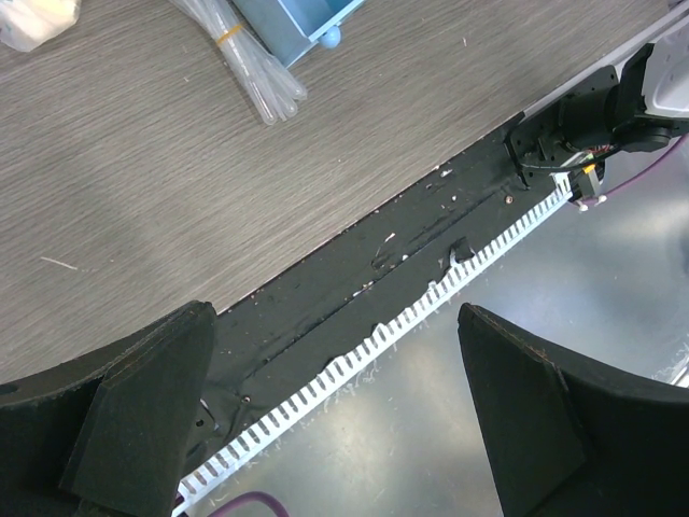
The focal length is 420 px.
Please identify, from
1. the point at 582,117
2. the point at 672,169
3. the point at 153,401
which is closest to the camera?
the point at 153,401

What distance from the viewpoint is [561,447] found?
83 mm

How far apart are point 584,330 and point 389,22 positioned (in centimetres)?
45.4

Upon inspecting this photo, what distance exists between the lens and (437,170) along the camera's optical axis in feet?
1.439

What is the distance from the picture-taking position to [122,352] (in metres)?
0.094

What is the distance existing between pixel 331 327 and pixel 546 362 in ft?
1.054

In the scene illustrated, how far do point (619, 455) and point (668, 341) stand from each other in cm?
74.8

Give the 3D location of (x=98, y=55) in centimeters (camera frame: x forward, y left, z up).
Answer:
(30.4, 18.0, 14.9)

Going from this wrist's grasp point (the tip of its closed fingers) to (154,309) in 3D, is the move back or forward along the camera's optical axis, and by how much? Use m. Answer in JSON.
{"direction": "forward", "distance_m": 0.188}

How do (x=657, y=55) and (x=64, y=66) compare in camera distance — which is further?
(x=657, y=55)

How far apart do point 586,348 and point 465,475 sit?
0.239 metres

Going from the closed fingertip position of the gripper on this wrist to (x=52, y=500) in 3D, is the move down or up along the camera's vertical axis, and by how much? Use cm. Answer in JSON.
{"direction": "down", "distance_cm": 2.1}

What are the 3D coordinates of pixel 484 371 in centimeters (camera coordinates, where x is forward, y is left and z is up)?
(12.4, -4.1, -3.3)

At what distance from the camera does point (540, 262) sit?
0.516 meters

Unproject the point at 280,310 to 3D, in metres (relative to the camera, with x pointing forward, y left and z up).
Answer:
(0.381, 0.059, -0.045)

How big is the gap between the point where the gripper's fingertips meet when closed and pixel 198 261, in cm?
23.2

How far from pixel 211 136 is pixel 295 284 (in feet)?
0.476

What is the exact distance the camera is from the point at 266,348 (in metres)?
0.379

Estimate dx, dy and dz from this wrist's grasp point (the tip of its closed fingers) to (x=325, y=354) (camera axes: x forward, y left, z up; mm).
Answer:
(255, 16, -72)

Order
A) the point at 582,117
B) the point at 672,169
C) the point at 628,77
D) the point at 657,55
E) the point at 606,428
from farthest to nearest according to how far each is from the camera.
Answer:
the point at 672,169 > the point at 582,117 > the point at 628,77 > the point at 657,55 > the point at 606,428

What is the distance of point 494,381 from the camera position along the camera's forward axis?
11.7 centimetres

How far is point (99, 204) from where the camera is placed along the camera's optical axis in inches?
12.35

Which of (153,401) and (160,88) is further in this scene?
(160,88)

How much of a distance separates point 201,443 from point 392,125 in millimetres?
338

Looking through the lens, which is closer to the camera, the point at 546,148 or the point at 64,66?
the point at 64,66

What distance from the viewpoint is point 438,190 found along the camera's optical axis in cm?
44.1

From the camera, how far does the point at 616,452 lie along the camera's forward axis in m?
0.067
